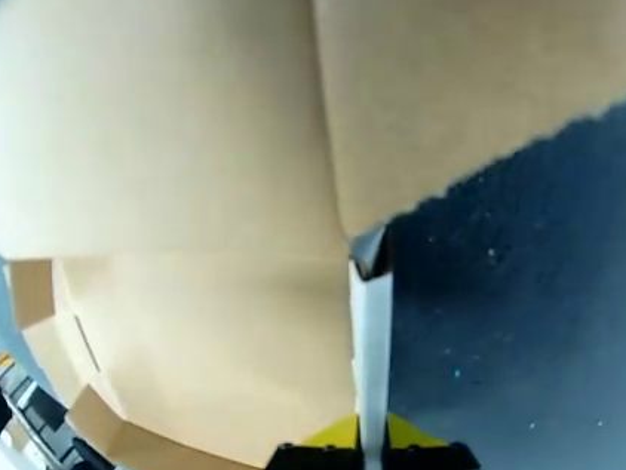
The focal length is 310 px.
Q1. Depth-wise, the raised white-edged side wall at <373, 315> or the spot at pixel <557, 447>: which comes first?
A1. The raised white-edged side wall at <373, 315>

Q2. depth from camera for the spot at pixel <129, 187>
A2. 4.3 inches

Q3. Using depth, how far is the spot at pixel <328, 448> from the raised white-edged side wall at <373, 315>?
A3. 1.5 inches

